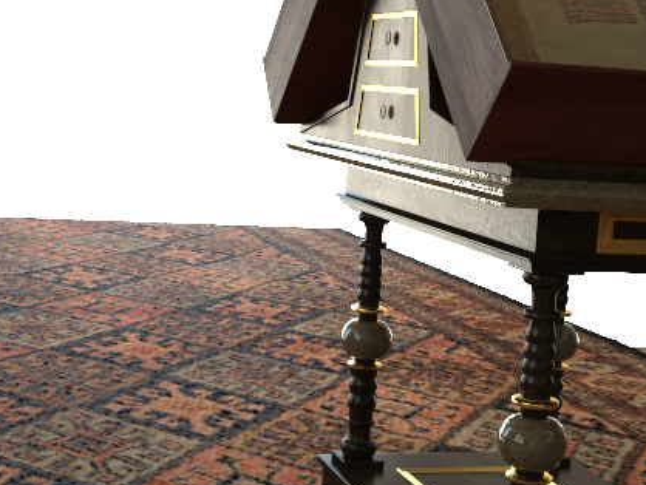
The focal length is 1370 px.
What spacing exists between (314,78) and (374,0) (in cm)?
49

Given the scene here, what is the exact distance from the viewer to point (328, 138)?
3992mm

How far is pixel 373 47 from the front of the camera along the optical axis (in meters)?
3.64

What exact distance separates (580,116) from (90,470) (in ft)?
8.08

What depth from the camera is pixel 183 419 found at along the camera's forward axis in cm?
534

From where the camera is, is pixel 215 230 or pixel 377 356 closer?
pixel 377 356

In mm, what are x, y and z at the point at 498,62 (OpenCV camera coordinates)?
(339, -348, 2638)

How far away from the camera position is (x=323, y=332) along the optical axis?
733cm

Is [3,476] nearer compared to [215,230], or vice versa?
[3,476]

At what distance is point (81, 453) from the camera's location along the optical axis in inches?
188

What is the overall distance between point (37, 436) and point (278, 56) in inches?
67.9

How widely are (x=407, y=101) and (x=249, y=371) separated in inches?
121

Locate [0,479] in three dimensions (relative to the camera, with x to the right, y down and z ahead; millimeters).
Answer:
(-1035, 761, 4430)

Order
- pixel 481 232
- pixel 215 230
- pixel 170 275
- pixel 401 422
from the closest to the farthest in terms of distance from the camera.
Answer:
pixel 481 232, pixel 401 422, pixel 170 275, pixel 215 230

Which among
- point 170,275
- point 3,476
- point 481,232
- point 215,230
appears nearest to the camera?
point 481,232

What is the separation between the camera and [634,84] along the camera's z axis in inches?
106

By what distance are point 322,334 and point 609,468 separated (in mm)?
2510

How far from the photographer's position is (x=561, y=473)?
4.30 m

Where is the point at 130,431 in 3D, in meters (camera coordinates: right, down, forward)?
(-0.71, 0.70, 5.10)

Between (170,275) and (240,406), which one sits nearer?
(240,406)

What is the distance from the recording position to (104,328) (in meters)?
7.03

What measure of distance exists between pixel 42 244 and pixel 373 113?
22.2ft

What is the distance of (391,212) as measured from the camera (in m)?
3.75
